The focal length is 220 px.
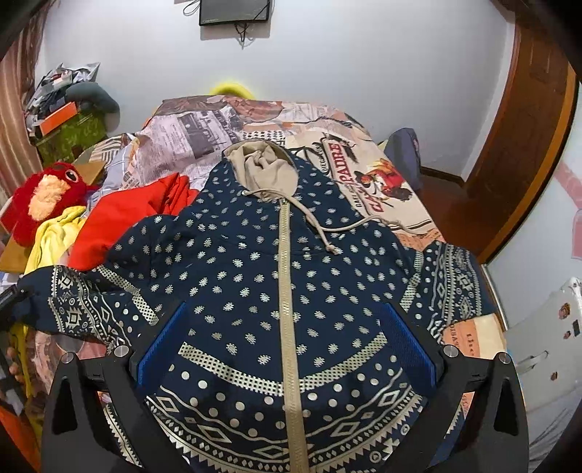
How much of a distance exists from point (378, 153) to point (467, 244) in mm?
1120

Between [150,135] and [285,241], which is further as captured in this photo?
[150,135]

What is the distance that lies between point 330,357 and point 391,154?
1.450 m

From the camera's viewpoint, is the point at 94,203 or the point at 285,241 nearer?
the point at 285,241

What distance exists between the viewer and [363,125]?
52.59 inches

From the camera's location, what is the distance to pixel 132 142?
0.496 m

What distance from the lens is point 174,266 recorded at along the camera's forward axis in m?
0.274

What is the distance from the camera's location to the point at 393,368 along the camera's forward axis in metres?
0.193

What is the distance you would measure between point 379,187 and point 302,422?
50.7 centimetres

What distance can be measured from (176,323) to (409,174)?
1539 mm

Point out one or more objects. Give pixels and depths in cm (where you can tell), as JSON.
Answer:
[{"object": "door", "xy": [527, 146]}, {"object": "navy hoodie", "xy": [262, 262], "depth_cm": 28.0}, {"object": "printed bedspread", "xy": [204, 127], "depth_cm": 52.4}]

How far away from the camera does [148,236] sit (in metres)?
0.258

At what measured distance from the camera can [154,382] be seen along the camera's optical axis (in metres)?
0.062

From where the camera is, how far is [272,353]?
0.198m

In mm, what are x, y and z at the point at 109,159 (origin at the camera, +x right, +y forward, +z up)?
(-768, 717, 358)

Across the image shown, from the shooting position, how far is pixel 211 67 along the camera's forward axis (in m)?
1.009

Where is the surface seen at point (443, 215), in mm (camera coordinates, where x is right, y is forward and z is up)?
(1124, 1285, 179)

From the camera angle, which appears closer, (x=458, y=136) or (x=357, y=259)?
(x=357, y=259)
